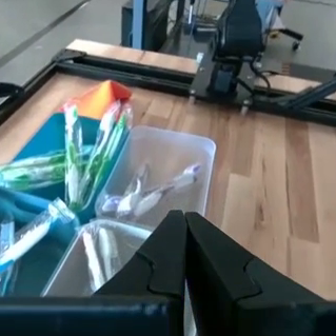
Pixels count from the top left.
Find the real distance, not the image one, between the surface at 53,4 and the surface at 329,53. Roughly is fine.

From the surface at 53,4 to the surface at 329,53 it is 2.8 metres.

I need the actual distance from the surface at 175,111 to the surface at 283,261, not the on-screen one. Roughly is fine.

The surface at 175,111 and the surface at 283,261 sit about 0.4 metres from each other.

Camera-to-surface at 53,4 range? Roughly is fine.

The estimated depth of the surface at 53,4 from the camera is 3.6 metres.

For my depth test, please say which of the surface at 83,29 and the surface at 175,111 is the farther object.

Of the surface at 83,29 and the surface at 175,111, the one with the larger depth is the surface at 83,29.

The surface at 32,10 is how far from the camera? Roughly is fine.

The camera's distance to the surface at 32,10 comes out to 3.4 metres.

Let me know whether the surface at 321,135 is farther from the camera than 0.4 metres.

yes

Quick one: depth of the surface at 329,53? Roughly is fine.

The distance between the lens and the surface at 329,53 is 3.1 metres.

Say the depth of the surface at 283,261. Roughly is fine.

From the lens, the surface at 283,261 is about 0.4 metres away.

